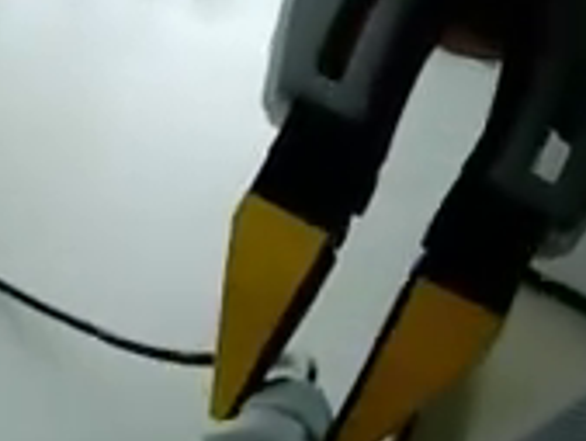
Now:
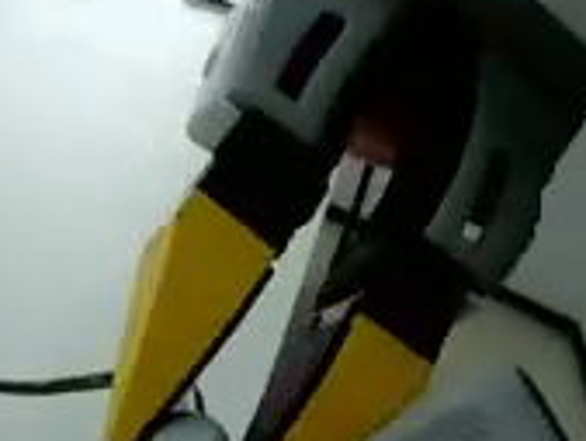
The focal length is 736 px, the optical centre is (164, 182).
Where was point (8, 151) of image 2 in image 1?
[156, 155]
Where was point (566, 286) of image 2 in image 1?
out of view
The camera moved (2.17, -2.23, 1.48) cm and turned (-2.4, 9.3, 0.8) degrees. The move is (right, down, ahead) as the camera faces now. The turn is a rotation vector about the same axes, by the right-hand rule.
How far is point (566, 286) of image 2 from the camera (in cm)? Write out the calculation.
In image 1: out of view, so can't triangulate
Estimated depth ~ 248.4 cm
